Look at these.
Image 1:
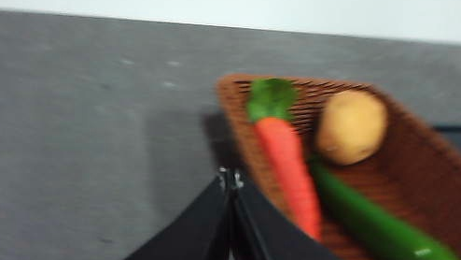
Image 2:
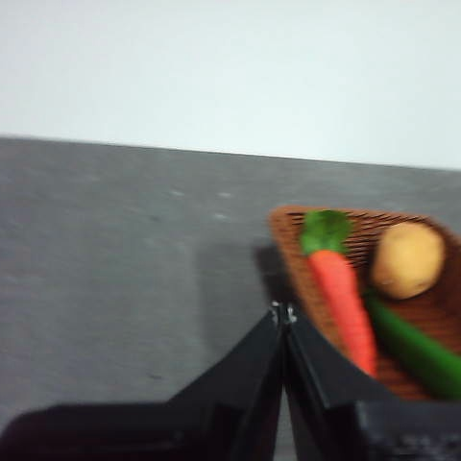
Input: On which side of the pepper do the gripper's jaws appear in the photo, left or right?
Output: left
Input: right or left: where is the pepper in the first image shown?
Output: right
